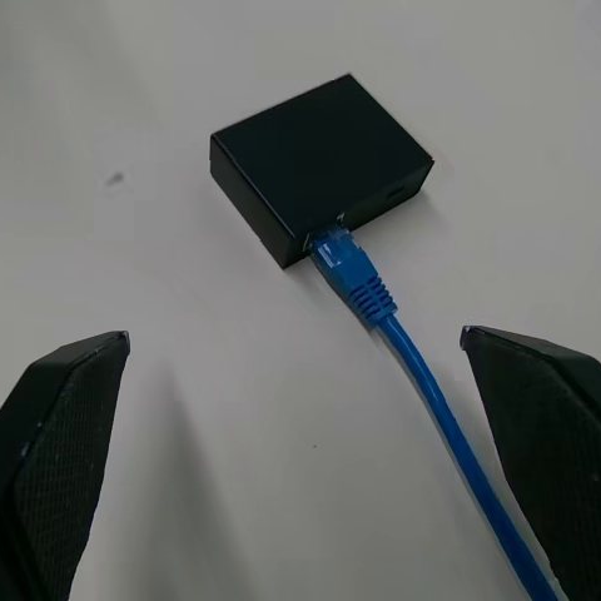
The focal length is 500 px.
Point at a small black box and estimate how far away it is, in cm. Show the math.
Pixel: (322, 159)
Edge pixels: (237, 207), (394, 120)
Size in pixels = √((394 - 237)² + (207 - 120)²) = 179 px
Physical size ≈ 5.6 cm
Distance from the camera = focal length × physical size / size in pixels = 500 × 5.6 / 179 = 15.6 cm
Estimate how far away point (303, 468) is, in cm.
12.5
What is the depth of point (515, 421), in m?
0.083
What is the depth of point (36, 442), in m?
0.061
